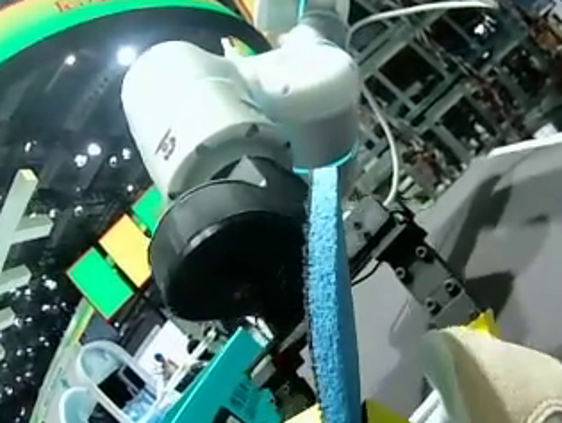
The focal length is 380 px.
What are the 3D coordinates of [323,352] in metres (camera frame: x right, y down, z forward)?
(0.008, 0.029, 0.075)

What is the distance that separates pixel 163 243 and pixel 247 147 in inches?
3.97

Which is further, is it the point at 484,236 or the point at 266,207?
the point at 484,236

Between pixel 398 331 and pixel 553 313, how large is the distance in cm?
24.5

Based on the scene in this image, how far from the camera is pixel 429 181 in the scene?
7.335ft

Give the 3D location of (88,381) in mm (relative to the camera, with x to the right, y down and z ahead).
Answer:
(-3098, 2374, 4836)

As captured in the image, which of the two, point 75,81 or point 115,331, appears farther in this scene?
point 115,331

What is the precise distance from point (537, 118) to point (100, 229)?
23.959 feet

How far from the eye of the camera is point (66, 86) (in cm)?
466.7

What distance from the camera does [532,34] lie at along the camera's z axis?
2030mm

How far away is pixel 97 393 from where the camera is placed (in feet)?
15.563

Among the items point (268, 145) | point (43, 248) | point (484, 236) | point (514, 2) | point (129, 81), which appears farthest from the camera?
point (43, 248)

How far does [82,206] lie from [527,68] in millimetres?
7168

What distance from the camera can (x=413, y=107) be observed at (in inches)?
86.71

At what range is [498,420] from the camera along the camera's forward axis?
0.234ft

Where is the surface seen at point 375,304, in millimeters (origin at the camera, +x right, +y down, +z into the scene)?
(159, 157, 613)

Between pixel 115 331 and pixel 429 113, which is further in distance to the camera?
pixel 115 331

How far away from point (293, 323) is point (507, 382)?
0.465 feet

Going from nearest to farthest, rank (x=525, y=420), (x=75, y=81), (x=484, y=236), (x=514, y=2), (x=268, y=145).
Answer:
(x=525, y=420), (x=268, y=145), (x=484, y=236), (x=514, y=2), (x=75, y=81)

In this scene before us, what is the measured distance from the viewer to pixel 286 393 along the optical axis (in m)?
0.196

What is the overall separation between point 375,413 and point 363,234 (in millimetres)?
94

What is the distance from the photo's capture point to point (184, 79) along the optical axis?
27.1 centimetres

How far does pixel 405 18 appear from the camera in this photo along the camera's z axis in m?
2.090
